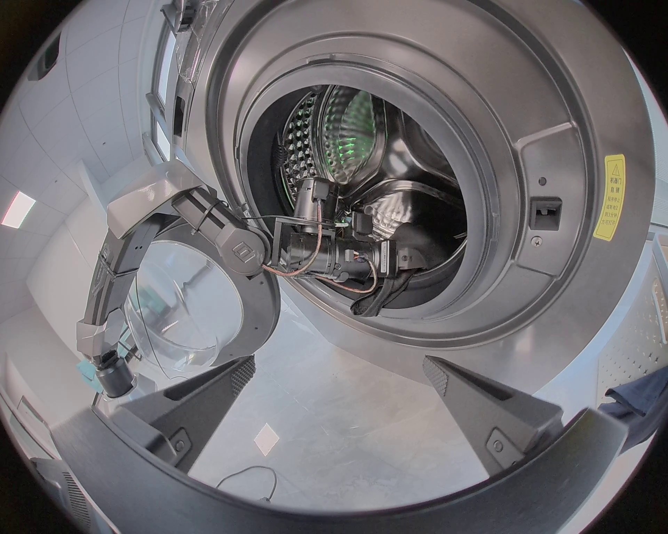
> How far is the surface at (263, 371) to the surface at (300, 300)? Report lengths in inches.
18.9
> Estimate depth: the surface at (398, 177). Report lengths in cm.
38.6
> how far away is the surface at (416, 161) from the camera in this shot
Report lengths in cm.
33.3
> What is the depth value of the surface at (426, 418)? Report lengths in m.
0.336
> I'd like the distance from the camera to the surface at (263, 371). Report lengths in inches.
26.8
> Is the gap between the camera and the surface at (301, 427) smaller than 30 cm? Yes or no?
No.
